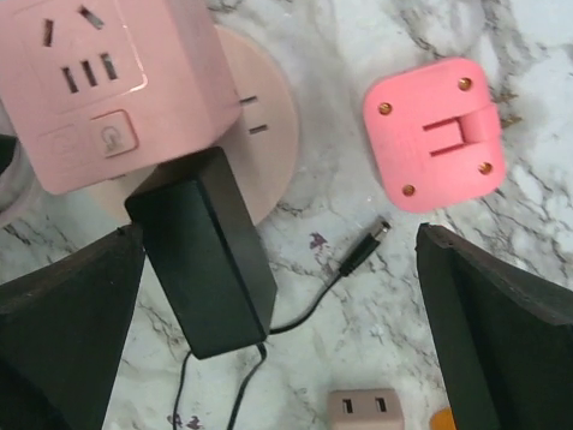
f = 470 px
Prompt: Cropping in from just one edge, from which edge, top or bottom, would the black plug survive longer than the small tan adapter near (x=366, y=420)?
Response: Bottom.

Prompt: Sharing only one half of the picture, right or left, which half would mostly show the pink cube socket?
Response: Left.

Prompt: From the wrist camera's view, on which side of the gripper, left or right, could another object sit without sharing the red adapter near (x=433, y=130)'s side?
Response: Left.

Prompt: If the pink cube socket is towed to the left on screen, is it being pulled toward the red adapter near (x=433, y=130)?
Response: No.

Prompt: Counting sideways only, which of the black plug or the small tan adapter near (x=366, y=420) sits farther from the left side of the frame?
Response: The small tan adapter.

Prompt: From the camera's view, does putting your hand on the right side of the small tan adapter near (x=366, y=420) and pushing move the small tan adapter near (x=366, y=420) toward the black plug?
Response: Yes.

